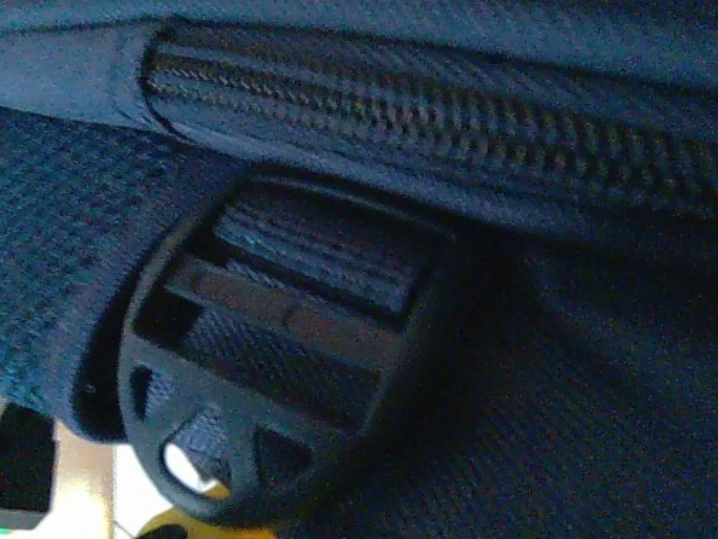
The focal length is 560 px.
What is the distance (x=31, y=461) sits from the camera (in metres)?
0.158

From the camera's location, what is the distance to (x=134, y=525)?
19.15 inches

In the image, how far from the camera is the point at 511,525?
54mm

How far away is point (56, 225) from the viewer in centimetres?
7.8

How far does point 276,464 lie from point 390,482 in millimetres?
12

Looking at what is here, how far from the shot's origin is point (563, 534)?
0.173 feet

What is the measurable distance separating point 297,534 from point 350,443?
0.042 feet

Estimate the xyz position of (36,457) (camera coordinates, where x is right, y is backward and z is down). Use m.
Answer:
(-0.093, -0.160, 0.054)

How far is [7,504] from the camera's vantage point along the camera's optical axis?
5.73 inches

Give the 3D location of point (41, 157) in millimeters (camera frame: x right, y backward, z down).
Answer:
(-49, -84, -17)

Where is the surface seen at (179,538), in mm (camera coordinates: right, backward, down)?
(-20, -61, 29)

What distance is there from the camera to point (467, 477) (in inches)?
2.21

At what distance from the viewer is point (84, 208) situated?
0.249 feet

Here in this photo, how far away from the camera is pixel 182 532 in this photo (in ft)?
0.206
